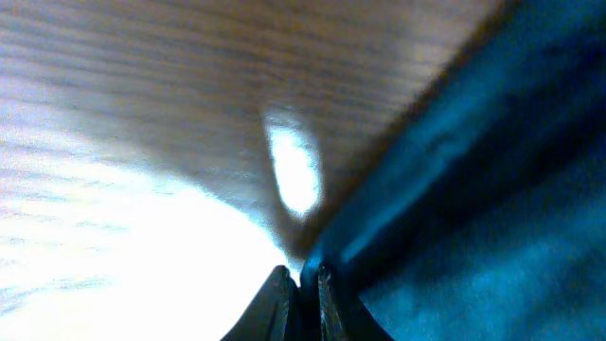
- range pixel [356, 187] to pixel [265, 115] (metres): 0.03
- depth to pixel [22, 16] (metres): 0.05
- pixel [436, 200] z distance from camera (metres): 0.09
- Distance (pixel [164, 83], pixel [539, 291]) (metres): 0.14
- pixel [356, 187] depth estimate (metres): 0.08
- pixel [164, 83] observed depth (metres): 0.06
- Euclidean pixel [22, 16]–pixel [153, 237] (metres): 0.06
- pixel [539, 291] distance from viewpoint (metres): 0.12
